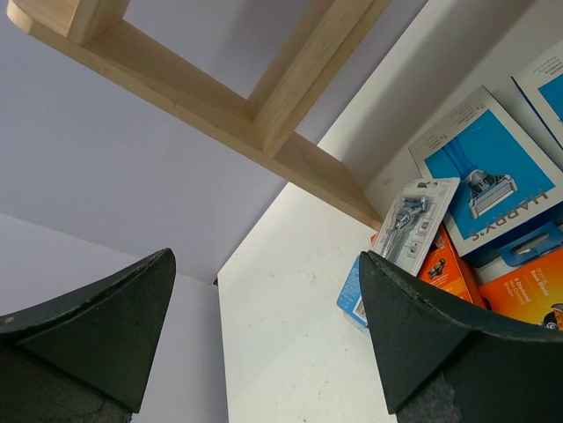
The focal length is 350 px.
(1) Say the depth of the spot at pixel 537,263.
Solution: Approx. 11.6 in
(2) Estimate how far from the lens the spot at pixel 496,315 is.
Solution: Approx. 3.2 in
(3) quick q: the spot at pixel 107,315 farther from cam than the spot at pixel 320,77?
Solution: No
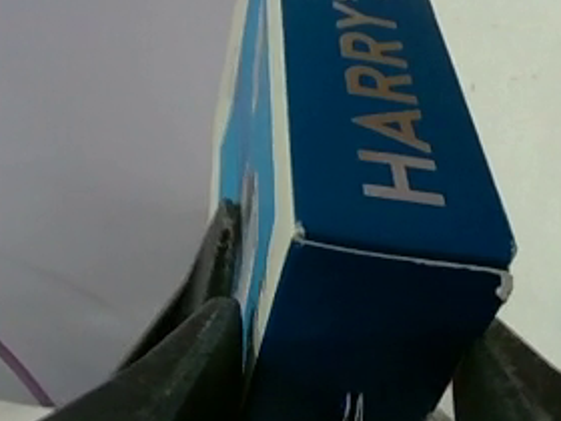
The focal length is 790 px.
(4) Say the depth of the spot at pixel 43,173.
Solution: Approx. 28.8 in
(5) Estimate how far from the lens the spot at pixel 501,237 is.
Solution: Approx. 4.2 in
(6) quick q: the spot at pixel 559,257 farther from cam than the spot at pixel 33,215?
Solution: No
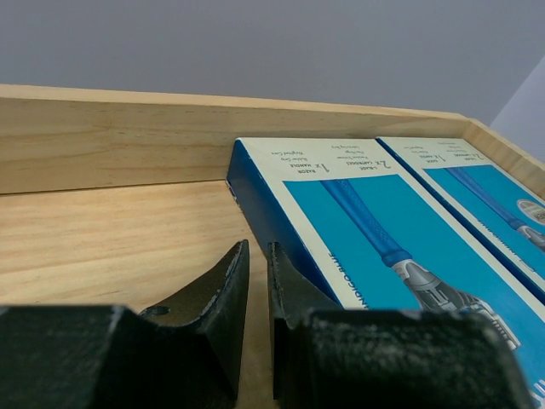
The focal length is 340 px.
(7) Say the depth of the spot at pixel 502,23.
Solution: Approx. 17.2 in
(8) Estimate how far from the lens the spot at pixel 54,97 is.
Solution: Approx. 5.7 in
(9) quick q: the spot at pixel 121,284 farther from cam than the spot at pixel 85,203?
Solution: No
